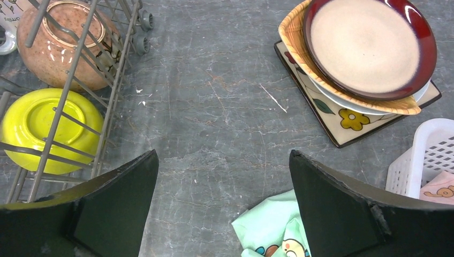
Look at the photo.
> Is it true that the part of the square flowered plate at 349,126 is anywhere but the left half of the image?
yes
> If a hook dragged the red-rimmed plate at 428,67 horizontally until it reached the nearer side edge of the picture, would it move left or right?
right
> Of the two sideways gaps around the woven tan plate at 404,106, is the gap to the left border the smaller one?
no
